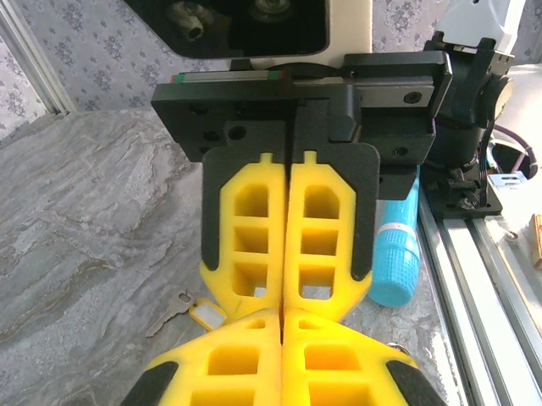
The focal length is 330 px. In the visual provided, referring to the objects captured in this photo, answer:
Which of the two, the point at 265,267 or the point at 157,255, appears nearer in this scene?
the point at 265,267

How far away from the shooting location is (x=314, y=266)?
3.80 inches

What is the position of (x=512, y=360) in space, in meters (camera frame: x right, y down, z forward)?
(0.178, 0.118, 0.246)

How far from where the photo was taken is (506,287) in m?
0.291

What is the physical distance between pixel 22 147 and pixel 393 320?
68.8cm

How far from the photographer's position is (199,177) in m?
0.468

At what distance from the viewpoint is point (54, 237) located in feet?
1.349

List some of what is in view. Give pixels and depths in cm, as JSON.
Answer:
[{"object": "yellow-framed tag", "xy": [201, 313], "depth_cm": 30.5}, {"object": "keys", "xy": [174, 306], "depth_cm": 31.6}]

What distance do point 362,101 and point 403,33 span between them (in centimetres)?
60.1

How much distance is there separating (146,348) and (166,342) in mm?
17

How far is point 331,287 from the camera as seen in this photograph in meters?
0.101

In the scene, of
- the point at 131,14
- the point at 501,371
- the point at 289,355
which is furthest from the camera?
the point at 131,14

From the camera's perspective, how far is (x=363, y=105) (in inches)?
4.58

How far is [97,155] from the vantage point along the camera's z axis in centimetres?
55.2

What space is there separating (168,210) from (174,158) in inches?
4.74

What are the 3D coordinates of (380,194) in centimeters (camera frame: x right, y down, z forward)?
(4.8, -0.4, 15.0)

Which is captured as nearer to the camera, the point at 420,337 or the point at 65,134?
the point at 420,337

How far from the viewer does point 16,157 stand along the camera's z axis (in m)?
0.581
